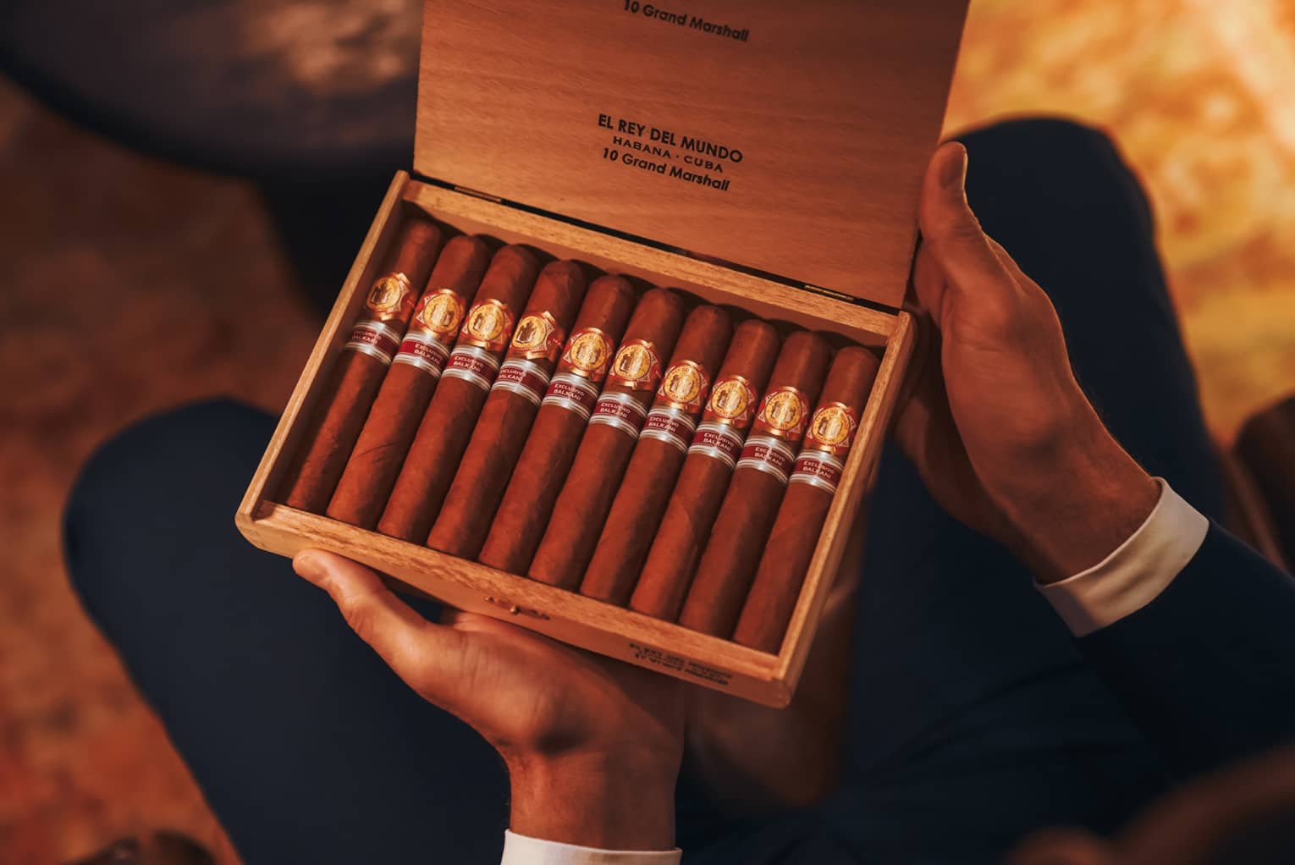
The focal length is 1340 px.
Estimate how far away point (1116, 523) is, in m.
0.554
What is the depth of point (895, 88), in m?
0.516
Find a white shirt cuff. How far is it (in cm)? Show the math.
Position in the image: (1132, 567)
Edge pixels: (1065, 622), (1198, 512)
Span in pixels = sqrt((1198 - 1065)^2 + (622 - 512)^2) = 173 px
Physical span ≈ 7.1 cm
Distance from the camera = focal length * physical span / span in pixels = 1340 * 7.1 / 173 = 55.0 cm
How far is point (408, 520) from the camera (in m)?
0.541
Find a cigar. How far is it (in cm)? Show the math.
Position in the image: (757, 488)
Edge pixels: (702, 630), (813, 336)
Span in pixels = sqrt((813 - 702)^2 + (630 - 336)^2) = 314 px
Physical span ≈ 12.9 cm
Distance from the camera = focal length * physical span / span in pixels = 1340 * 12.9 / 314 = 55.1 cm
